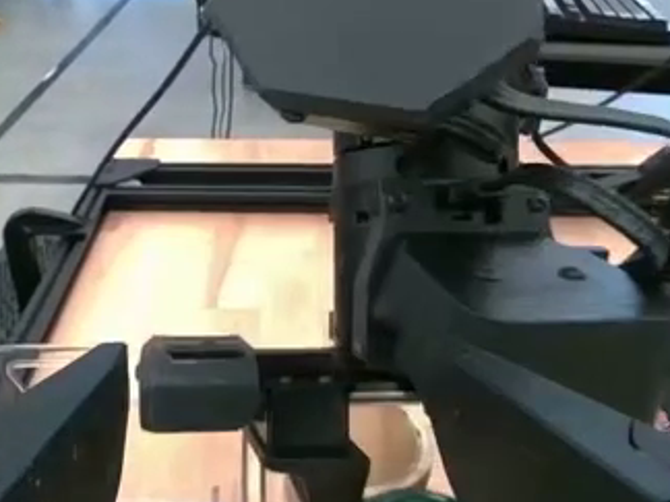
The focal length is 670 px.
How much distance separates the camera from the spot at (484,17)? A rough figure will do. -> approximately 125 mm
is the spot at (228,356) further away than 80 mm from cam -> yes
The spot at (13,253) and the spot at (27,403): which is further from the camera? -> the spot at (13,253)
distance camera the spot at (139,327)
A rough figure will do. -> approximately 497 mm
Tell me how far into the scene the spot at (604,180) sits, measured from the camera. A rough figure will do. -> approximately 674 mm
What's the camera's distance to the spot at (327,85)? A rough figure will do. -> approximately 129 mm
